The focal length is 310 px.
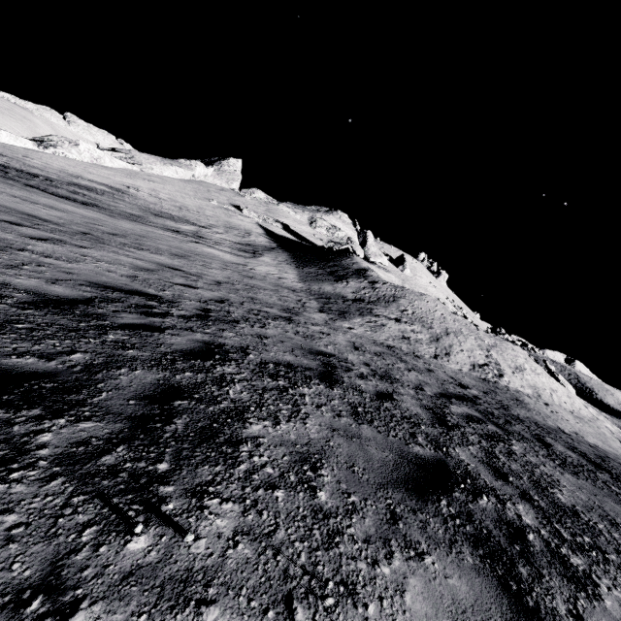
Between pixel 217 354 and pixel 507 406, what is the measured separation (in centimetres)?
974

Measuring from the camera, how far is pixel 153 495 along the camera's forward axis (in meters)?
1.74

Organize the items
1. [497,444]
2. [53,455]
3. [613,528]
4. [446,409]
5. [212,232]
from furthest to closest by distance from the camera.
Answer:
[212,232] > [446,409] > [497,444] > [613,528] > [53,455]

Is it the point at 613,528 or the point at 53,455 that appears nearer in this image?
the point at 53,455

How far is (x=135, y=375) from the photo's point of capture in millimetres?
3029

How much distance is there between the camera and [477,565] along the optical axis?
7.08 feet

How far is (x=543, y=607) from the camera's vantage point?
6.55ft

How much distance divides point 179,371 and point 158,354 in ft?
1.53

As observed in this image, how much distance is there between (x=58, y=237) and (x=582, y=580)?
1073 centimetres

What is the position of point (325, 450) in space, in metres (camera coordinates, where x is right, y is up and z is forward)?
(0.14, -1.32, 2.92)

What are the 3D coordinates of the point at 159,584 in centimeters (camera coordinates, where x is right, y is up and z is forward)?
(-64, -116, 132)

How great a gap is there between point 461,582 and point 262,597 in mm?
1340

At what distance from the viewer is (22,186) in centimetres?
1215

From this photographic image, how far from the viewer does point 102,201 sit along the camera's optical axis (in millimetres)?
18094

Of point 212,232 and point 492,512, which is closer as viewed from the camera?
point 492,512

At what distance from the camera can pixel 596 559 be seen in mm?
2818

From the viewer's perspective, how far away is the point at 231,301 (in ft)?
28.6

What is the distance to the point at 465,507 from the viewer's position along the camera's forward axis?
2.85 meters

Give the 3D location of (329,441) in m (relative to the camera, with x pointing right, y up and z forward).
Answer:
(0.19, -1.32, 3.14)

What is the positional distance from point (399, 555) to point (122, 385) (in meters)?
2.53

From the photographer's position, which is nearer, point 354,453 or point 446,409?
point 354,453

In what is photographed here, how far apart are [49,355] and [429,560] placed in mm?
3514

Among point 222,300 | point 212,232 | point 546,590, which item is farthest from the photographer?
point 212,232
